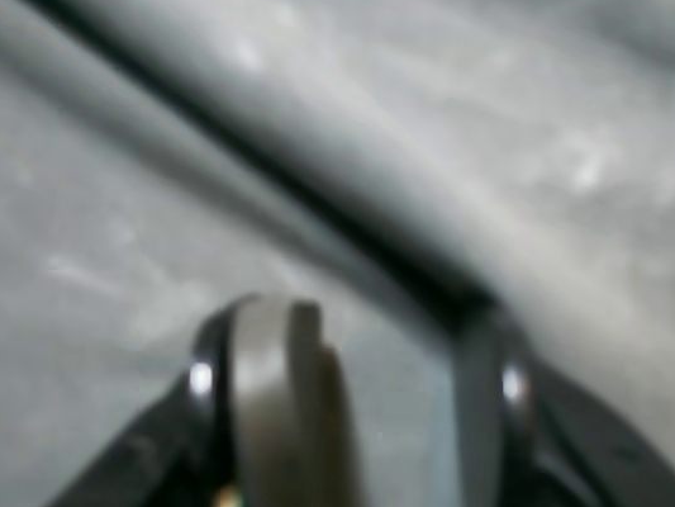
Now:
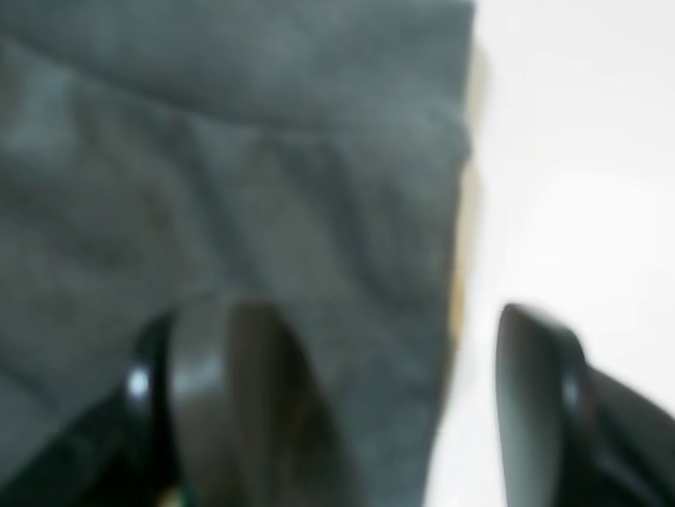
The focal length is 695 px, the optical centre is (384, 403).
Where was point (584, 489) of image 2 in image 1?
on the gripper
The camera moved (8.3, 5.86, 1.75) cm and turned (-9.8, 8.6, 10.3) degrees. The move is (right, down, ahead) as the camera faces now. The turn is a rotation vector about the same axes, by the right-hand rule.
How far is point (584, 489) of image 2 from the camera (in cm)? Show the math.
Match in image 1: it moves with the camera, so can't triangulate
Depth ~ 8.5 cm
